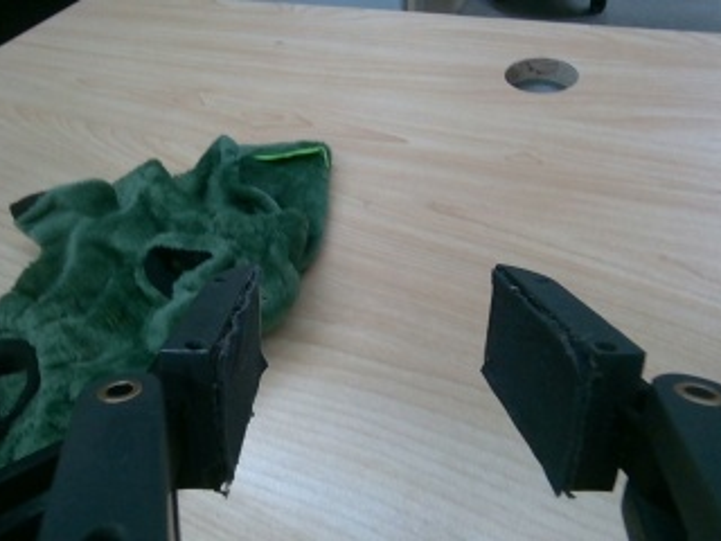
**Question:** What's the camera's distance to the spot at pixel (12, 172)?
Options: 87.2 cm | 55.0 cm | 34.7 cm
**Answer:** 34.7 cm

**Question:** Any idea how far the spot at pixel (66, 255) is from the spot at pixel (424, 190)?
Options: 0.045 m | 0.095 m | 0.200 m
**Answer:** 0.200 m

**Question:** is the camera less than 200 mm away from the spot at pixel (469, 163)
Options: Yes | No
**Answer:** No

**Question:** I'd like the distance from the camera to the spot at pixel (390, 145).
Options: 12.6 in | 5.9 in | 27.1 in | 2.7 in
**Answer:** 12.6 in

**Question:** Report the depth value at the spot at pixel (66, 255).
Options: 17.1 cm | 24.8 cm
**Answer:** 24.8 cm

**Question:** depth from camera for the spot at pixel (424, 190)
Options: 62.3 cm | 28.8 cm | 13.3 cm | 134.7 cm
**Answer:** 28.8 cm

